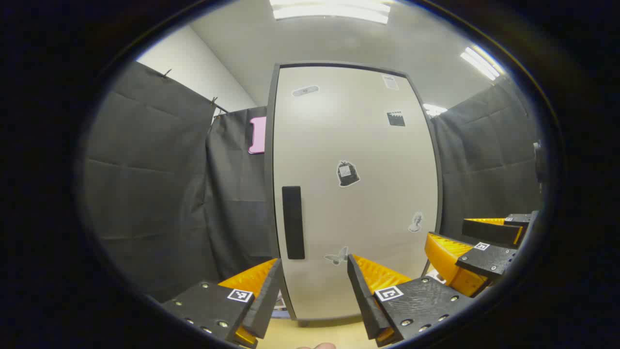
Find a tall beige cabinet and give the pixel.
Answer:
(353, 194)

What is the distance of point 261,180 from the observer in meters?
0.53

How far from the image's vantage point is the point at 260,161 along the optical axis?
1.745 ft

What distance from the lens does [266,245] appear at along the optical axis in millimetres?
504

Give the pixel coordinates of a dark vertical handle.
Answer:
[293,222]
